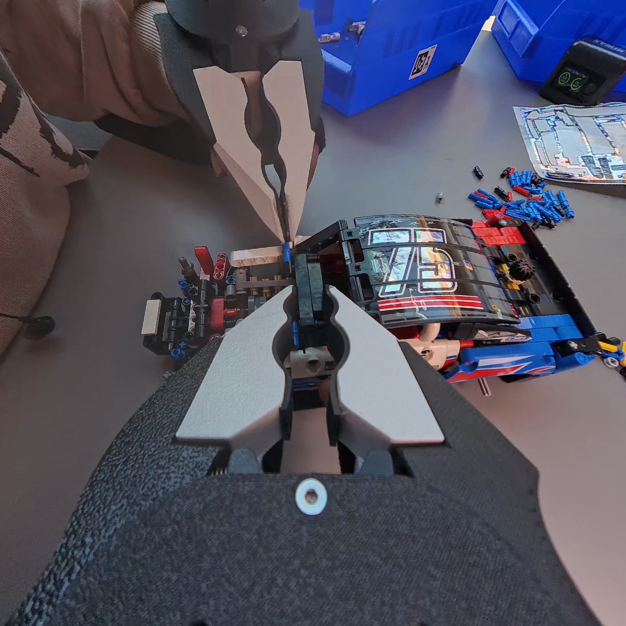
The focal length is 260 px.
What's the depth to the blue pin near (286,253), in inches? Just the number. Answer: 6.5
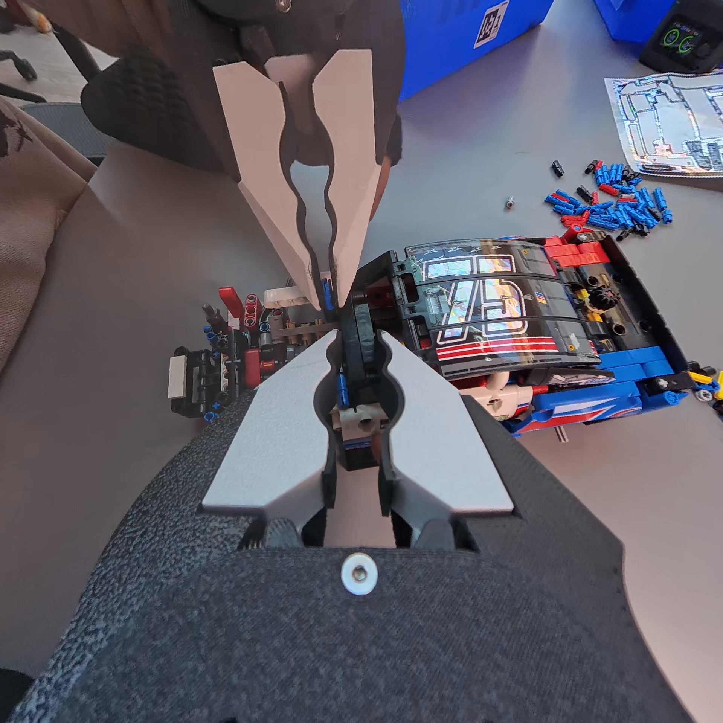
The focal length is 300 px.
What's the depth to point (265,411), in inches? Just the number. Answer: 3.4
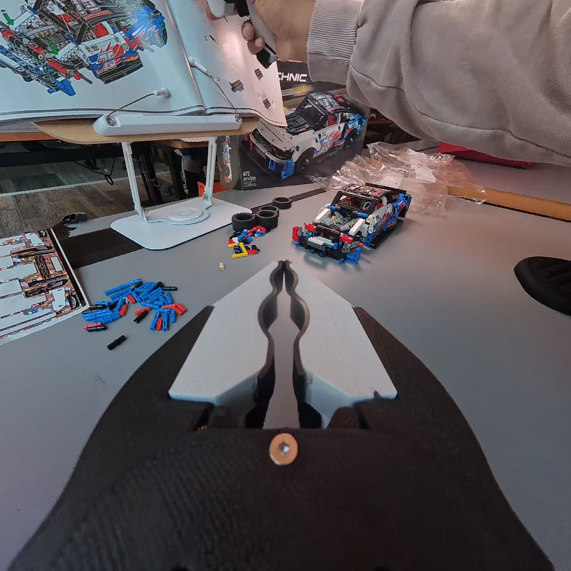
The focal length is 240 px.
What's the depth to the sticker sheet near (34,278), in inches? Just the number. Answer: 11.1
